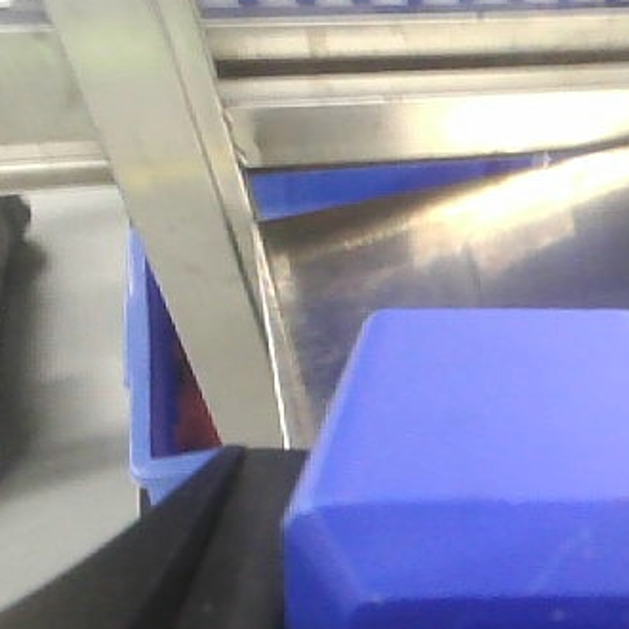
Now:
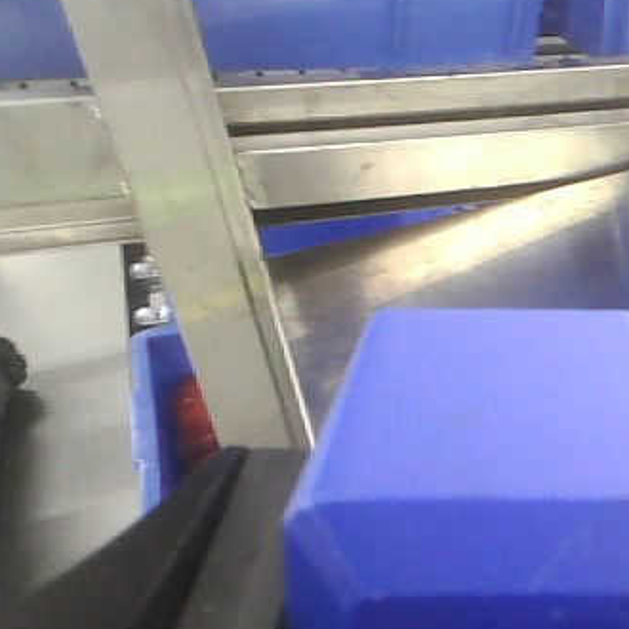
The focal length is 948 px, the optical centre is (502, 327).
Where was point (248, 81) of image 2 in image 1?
[242, 10]
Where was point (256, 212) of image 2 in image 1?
[248, 170]
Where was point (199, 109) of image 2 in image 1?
[180, 57]
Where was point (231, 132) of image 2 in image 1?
[221, 74]
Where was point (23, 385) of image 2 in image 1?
[27, 235]
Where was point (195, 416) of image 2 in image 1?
hidden
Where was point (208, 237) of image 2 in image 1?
[191, 197]
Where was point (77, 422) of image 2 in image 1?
[81, 278]
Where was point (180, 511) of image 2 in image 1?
on the gripper
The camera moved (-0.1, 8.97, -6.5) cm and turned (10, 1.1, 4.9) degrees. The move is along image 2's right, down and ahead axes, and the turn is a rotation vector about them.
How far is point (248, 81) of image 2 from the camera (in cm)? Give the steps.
In image 1: (242, 10)
Lens distortion: small
Corrected for the turn = (242, 10) rotated by (-10, -1.1, -4.9) degrees = (215, 207)
Parallax in y = 207 - 81 = 126 px
Pixels from centre = 207 - 327 = -120 px
Depth = (focal length · move down - pixels from centre · move ahead) / parallax = (948 · 8.97 - (-120) · (-6.5)) / 126 = (8503.56 - 780) / 126 = 7723.56 / 126 = 61.3 cm
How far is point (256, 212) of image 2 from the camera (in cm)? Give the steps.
In image 1: (248, 170)
Lens distortion: small
Corrected for the turn = (248, 170) rotated by (-10, -1.1, -4.9) degrees = (226, 359)
Parallax in y = 359 - 212 = 147 px
Pixels from centre = 359 - 327 = 32 px
Depth = (focal length · move down - pixels from centre · move ahead) / parallax = (948 · 8.97 - 32 · (-6.5)) / 147 = (8503.56 - (-208)) / 147 = 8711.56 / 147 = 59.3 cm
